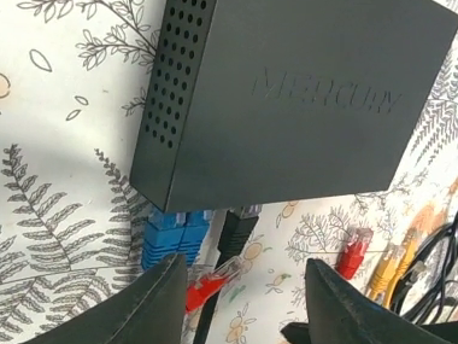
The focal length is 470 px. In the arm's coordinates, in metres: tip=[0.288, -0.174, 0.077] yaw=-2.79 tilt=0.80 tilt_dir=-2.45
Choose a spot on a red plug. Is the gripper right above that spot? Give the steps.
Red plug: pixel (356, 249)
Where the gripper would land: (163, 209)
Gap right in the picture ≈ 0.150 m
Gap up in the picture ≈ -0.113 m
Picture right, in the arm's axes = (cos(yaw), sin(yaw)) = (cos(-2.79), sin(-2.79)) = (-0.939, -0.344)
Picture up, in the arm's axes = (-sin(yaw), cos(yaw)) = (0.344, -0.939)
Move = gap right · picture right + gap up · picture up = 0.150 · (-0.939, -0.344) + (-0.113) · (0.344, -0.939) = (-0.180, 0.055) m
Target = tip + move = (0.288, -0.174) + (-0.180, 0.055) = (0.108, -0.119) m
Length of the move = √((-0.180)² + 0.055²) = 0.188 m
Lined up (within 0.02 m)? 0.188 ≥ 0.02, so no
